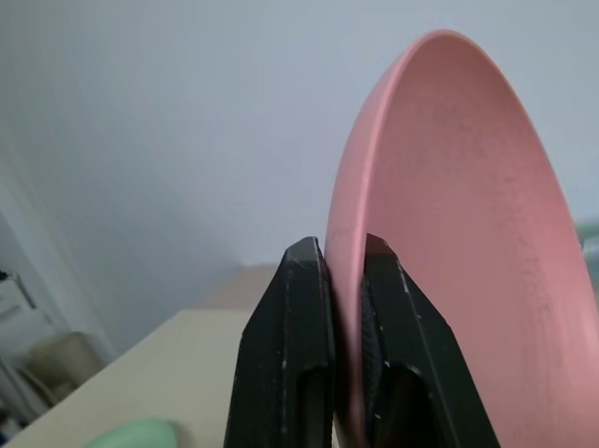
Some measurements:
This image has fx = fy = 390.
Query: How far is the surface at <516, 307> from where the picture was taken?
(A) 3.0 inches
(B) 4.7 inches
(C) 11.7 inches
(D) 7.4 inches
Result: D
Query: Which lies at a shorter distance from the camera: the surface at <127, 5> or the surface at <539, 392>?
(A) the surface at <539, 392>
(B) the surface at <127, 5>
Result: A
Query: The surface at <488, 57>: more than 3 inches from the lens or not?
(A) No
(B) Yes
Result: B
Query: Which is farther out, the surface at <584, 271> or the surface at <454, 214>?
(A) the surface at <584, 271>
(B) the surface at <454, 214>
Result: A
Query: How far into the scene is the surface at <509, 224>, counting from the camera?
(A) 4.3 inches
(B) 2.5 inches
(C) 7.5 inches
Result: C
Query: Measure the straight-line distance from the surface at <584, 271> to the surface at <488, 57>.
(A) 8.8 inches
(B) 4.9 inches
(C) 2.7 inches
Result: B
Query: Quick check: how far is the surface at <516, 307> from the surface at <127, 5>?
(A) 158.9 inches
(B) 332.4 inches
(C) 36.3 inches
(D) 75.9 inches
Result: C
